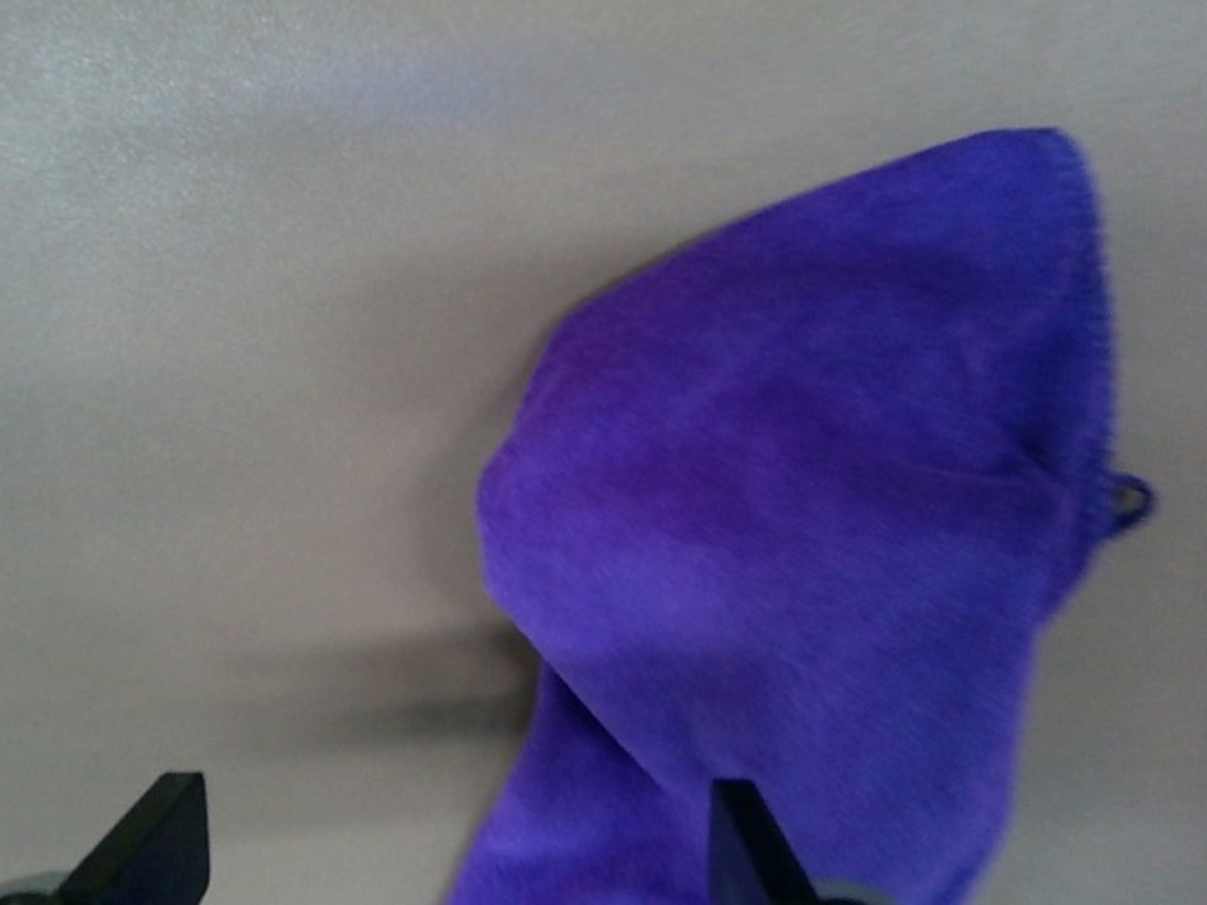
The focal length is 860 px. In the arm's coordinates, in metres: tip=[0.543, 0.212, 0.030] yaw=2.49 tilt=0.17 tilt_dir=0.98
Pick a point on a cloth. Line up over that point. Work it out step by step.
Cloth: pixel (827, 593)
Spot straight below the gripper: (473, 695)
Error right in the picture ≈ 0.065 m
Error up in the picture ≈ 0.041 m
Picture right, in the arm's axes = (cos(yaw), sin(yaw)) = (cos(2.49), sin(2.49)) = (-0.795, 0.606)
Picture up, in the arm's axes = (-sin(yaw), cos(yaw)) = (-0.606, -0.795)
Move = error right × picture right + error up × picture up = 0.065 × (-0.795, 0.606) + 0.041 × (-0.606, -0.795) = (-0.077, 0.007) m
New position = tip + move = (0.543, 0.212) + (-0.077, 0.007) = (0.466, 0.219) m
Distance to move = √((-0.077)² + 0.007²) = 0.077 m
Lined up before the move (within 0.02 m)? 0.077 ≥ 0.02, so no
